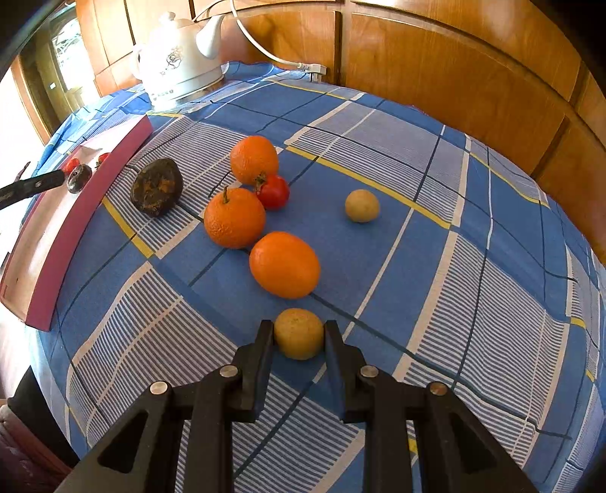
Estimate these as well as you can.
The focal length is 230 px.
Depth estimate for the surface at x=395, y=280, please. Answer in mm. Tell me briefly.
Around 140 mm.

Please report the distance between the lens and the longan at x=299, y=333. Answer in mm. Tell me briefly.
The depth is 109 mm.

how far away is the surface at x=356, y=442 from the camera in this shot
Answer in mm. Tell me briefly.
Depth: 93 mm.

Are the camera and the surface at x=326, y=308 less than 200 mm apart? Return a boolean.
True

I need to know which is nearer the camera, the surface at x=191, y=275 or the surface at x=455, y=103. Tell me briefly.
The surface at x=191, y=275 sits closer.

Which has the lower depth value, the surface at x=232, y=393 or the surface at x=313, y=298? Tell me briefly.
It looks like the surface at x=232, y=393 is nearer.

